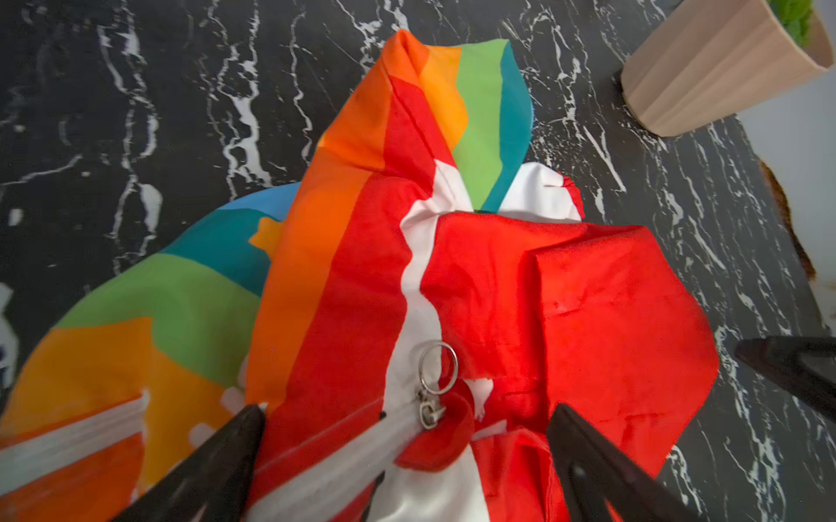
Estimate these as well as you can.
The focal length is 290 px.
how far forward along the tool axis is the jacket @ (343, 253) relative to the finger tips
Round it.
About 5 cm.
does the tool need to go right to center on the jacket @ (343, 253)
No.
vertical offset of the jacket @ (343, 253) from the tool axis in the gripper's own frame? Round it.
Up: 3 cm.
